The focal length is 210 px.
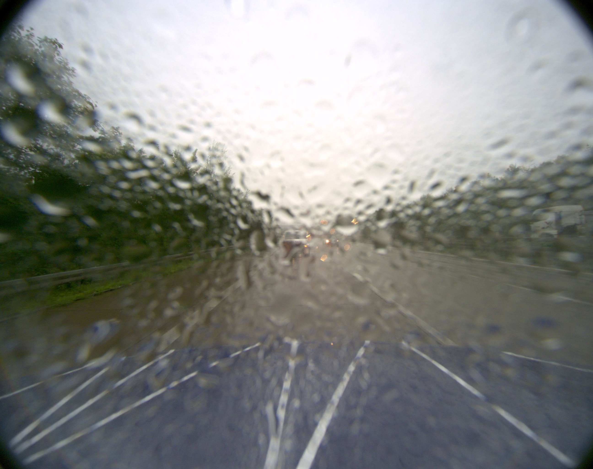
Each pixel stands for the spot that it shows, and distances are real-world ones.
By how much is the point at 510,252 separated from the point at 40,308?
18.7m

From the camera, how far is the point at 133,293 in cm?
646

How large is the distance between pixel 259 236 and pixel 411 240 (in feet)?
125

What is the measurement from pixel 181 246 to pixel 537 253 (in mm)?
22212

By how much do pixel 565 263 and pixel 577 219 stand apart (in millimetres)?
15313

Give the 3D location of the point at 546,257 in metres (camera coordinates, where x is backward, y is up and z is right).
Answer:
(-9.62, -0.93, 11.49)

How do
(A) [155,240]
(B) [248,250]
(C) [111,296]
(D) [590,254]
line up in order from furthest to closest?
1. (B) [248,250]
2. (A) [155,240]
3. (D) [590,254]
4. (C) [111,296]

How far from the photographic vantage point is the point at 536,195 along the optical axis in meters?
33.5

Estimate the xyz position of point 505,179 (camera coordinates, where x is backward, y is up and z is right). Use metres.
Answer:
(-40.50, 11.20, 40.49)

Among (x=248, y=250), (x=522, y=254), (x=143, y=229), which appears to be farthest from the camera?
(x=248, y=250)

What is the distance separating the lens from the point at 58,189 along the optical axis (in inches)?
425

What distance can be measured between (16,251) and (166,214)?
8.46 metres

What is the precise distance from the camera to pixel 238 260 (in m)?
14.4

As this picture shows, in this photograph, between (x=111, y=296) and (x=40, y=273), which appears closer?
(x=111, y=296)

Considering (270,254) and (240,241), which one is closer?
(270,254)

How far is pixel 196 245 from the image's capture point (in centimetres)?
1932

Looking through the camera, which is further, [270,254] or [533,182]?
[533,182]

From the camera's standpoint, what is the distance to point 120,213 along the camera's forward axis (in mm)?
10862

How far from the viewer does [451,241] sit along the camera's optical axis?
15.4 meters

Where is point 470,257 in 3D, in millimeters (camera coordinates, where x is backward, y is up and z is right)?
(-11571, -1138, 9616)

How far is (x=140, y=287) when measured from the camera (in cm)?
743

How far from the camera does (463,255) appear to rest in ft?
43.7

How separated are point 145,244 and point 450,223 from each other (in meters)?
56.9
